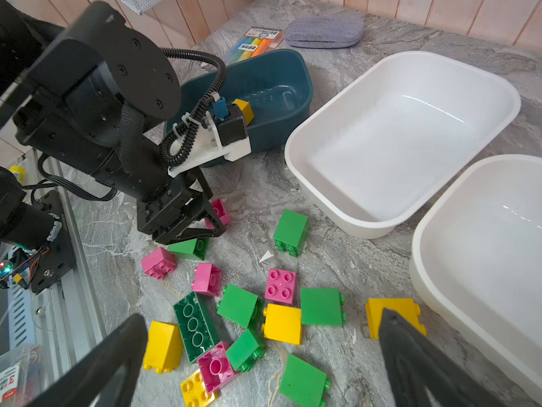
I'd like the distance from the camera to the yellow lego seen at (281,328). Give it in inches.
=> 9.8 inches
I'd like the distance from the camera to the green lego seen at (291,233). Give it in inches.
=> 11.0 inches
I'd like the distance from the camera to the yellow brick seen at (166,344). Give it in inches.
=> 10.1 inches
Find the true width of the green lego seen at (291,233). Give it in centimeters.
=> 3.6 centimeters
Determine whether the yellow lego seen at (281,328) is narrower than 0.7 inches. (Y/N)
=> N
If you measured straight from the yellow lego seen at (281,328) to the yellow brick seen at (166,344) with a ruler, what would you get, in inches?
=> 5.0 inches
